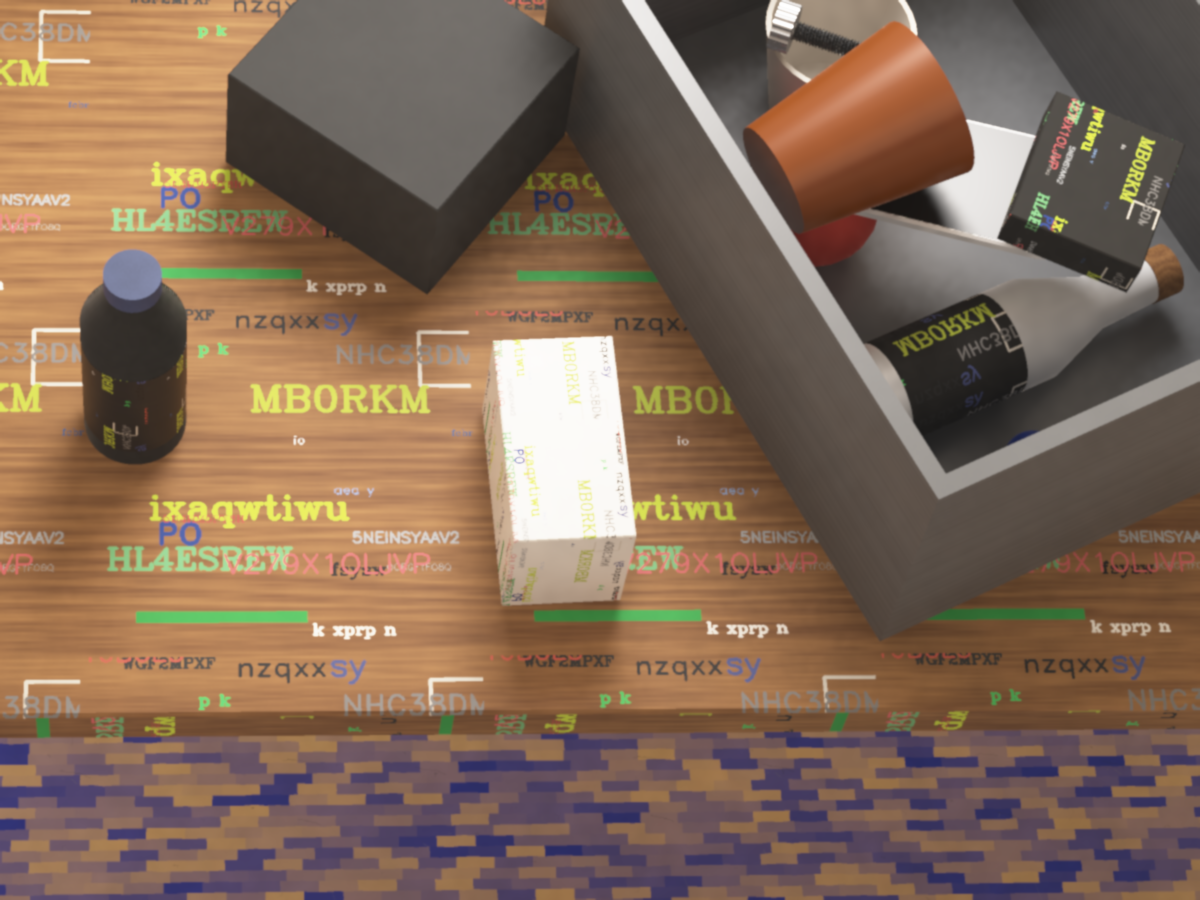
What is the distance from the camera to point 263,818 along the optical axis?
9.046ft

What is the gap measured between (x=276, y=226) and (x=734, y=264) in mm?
278

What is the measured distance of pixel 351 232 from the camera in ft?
6.59

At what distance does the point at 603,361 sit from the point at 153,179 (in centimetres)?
30.0

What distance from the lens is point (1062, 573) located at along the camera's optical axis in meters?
1.97

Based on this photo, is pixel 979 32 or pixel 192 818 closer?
pixel 979 32

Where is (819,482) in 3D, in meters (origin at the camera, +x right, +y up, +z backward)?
(0.119, -0.018, -1.927)

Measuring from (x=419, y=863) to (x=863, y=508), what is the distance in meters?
0.96

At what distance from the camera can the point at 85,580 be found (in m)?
1.91

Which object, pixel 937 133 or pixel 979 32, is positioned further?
pixel 979 32

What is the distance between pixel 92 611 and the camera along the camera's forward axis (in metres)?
1.90

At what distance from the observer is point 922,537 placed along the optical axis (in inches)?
71.94

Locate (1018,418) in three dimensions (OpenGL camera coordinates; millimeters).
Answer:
(236, 18, -2010)

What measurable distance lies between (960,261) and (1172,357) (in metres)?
0.13

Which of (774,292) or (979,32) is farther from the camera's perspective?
(979,32)

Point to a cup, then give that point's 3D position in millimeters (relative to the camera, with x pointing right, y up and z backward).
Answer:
[861, 133], at (137, 166, -1866)

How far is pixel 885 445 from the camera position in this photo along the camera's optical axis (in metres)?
1.82

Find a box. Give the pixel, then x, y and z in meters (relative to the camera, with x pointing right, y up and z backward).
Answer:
[1091, 192], at (0.264, 0.138, -1.916)

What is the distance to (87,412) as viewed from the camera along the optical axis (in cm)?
191.8
